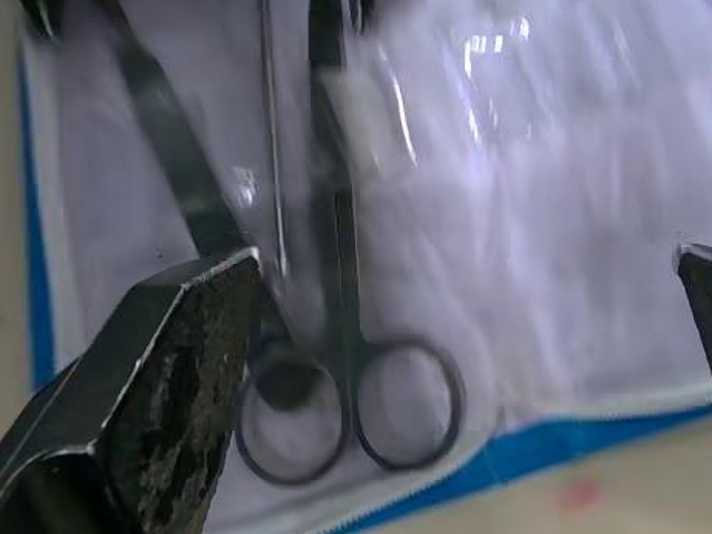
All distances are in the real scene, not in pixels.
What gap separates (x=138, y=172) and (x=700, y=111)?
0.456ft

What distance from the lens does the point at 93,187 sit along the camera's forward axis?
14.6 centimetres

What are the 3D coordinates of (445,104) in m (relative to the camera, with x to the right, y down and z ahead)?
(0.023, -0.042, 0.152)

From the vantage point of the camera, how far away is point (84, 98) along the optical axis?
15.3 centimetres

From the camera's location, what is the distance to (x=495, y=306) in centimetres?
13.8

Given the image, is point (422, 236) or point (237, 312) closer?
point (237, 312)

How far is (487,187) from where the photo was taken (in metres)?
0.145

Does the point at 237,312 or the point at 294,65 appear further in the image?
the point at 294,65

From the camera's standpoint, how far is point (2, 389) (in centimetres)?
13.6

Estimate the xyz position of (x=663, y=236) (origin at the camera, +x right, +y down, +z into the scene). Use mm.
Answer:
(72, -7, 137)

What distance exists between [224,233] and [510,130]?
73 mm

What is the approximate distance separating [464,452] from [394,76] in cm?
9.4

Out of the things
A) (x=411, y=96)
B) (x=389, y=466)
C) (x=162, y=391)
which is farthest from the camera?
(x=411, y=96)

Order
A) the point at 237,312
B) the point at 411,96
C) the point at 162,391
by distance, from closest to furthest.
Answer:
the point at 162,391
the point at 237,312
the point at 411,96

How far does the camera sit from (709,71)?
14.7 cm

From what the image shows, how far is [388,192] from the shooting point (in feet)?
0.481

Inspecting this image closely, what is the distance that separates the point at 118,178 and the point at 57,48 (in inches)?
1.65

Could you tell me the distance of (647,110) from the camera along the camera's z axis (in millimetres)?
144

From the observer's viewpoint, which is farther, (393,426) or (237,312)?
(393,426)

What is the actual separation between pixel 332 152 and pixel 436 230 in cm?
3.2

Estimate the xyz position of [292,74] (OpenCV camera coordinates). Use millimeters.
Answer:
(-16, -51, 159)

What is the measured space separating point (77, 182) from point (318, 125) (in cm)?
5.8

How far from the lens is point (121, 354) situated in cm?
6.5
